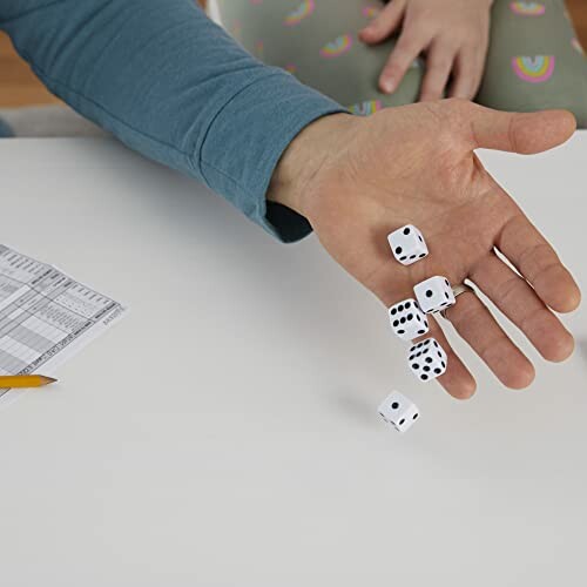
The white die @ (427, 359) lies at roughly 64.1 centimetres from the camera.
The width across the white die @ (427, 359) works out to 1.8 centimetres.
